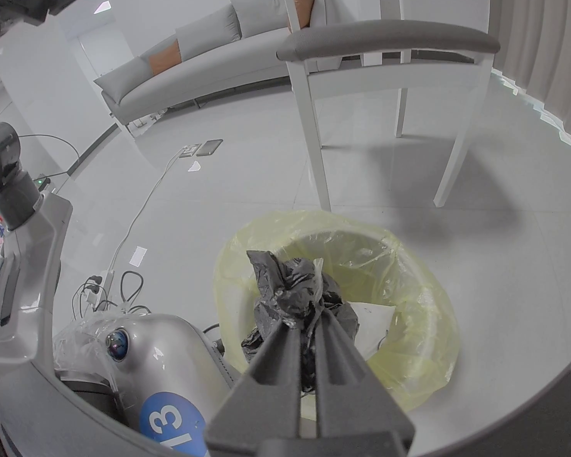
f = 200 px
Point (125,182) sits 1.156 m from the camera.
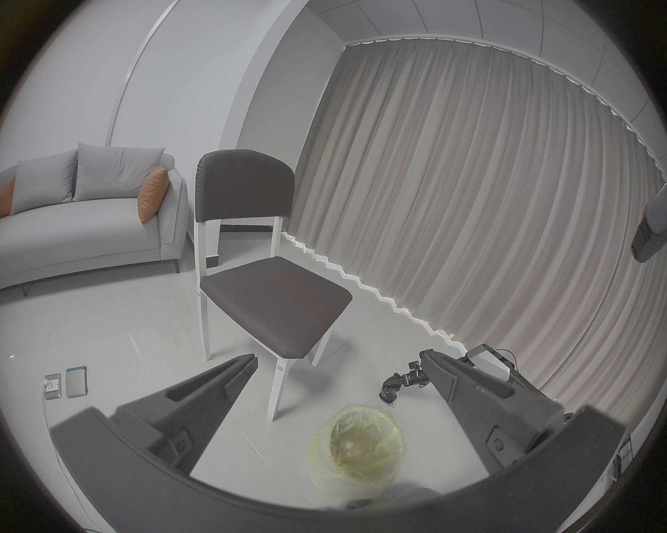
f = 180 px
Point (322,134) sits 1.858 m from the camera.
